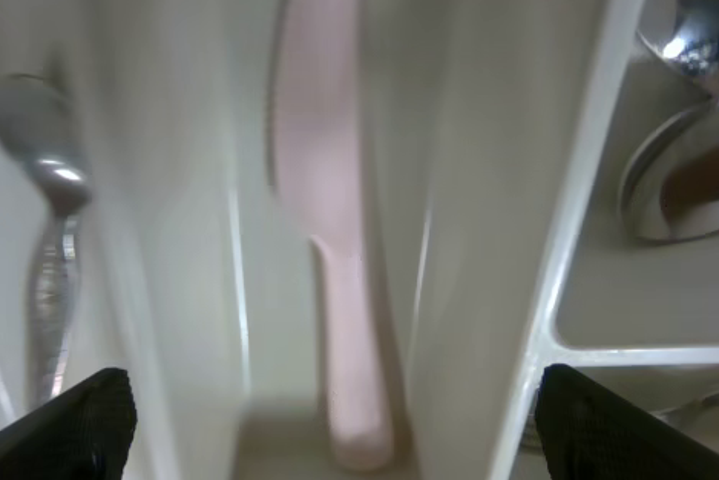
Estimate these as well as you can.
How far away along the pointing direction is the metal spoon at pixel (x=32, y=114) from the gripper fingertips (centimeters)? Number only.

4.9

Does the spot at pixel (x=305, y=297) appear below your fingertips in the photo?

no

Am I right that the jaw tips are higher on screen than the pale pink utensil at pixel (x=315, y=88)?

no

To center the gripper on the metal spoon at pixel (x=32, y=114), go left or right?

left

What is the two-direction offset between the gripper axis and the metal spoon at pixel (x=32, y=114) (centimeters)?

left: 7.4, then up: 4.2

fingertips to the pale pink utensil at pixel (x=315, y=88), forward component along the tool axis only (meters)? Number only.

0.051

